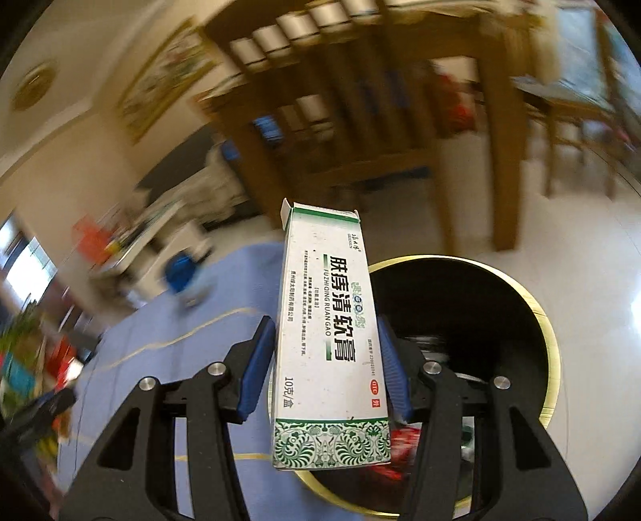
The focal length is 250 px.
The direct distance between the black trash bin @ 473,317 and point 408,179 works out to 116.2 cm.
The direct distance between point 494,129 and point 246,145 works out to 67.5 cm.
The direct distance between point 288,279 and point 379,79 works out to 50.2 cm.
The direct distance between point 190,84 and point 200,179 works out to 135.3 cm.
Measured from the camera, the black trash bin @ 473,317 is 22.6 cm away.
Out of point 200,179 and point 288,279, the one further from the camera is point 200,179.
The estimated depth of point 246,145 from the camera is 64.4 cm.
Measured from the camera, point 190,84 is 179.5 cm away.
